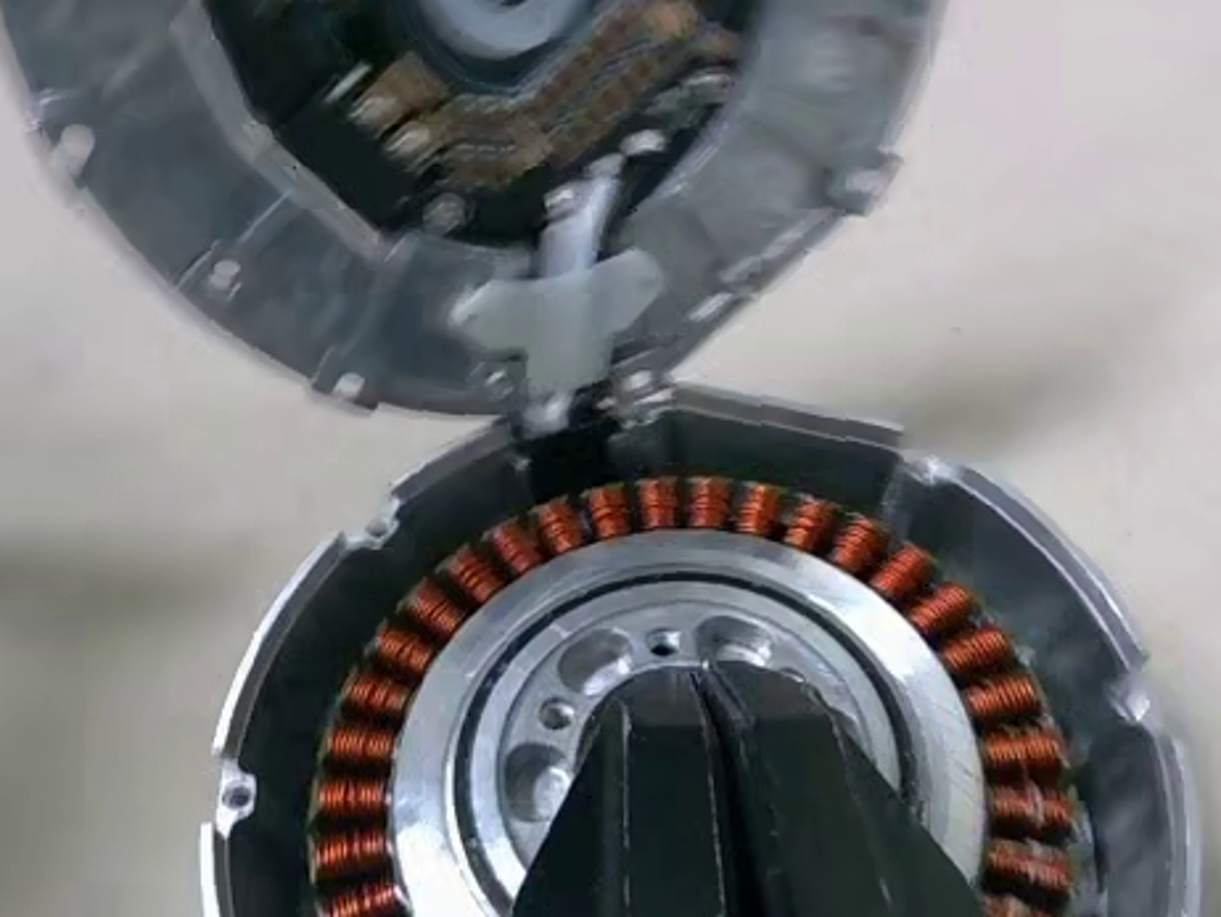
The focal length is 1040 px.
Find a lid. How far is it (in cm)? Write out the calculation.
Pixel: (461, 181)
Endpoints: (75, 184), (884, 184)
Apparent size = 884 - 75 = 809 px
Real size ≈ 8.3 cm
Depth = focal length · real size / apparent size = 1040 · 8.3 / 809 = 10.7 cm
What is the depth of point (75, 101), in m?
0.089
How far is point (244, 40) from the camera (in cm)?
9.4
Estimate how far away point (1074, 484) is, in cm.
14.5
